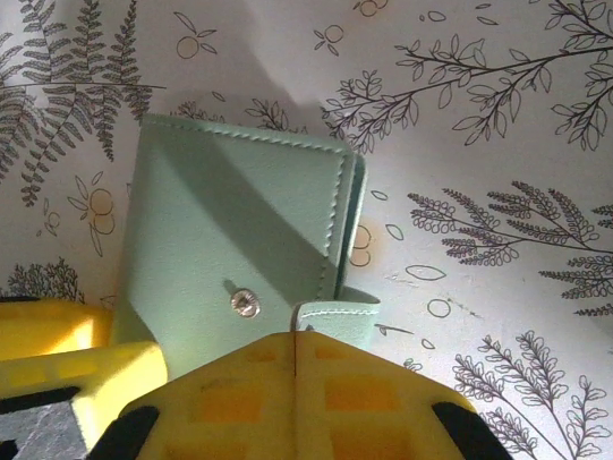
finger alignment to the small sage-green folding wallet - 0.014 meters to the left and 0.011 meters up
the small sage-green folding wallet offset from fingertips along pointing direction - 0.044 meters
